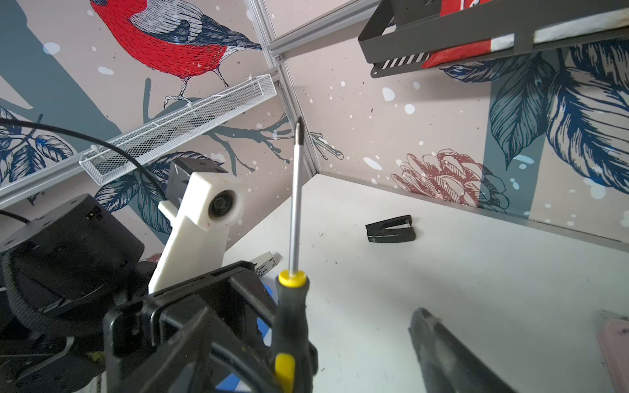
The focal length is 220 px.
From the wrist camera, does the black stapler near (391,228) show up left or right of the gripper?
From what I can see, right.
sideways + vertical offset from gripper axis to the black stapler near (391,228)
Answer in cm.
You'd move 17.8 centimetres right and 19.9 centimetres down.
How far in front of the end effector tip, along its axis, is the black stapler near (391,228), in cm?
Still 34.1 centimetres.
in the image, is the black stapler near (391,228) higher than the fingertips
Yes.
